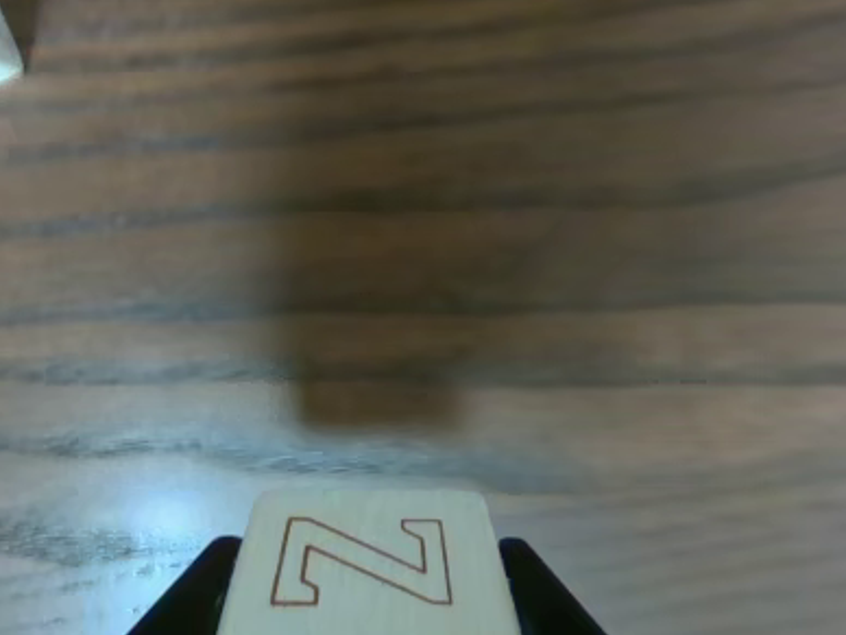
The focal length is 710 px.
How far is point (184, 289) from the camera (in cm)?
12.4
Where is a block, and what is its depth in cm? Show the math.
Pixel: (369, 616)
Edges: (225, 604), (513, 604)
Size in pixels = 513 - 225 = 288 px
True size: about 2.9 cm
Distance = focal length * true size / size in pixels = 710 * 2.9 / 288 = 7.1 cm
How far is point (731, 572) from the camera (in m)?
0.132
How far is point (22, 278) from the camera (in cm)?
12.4
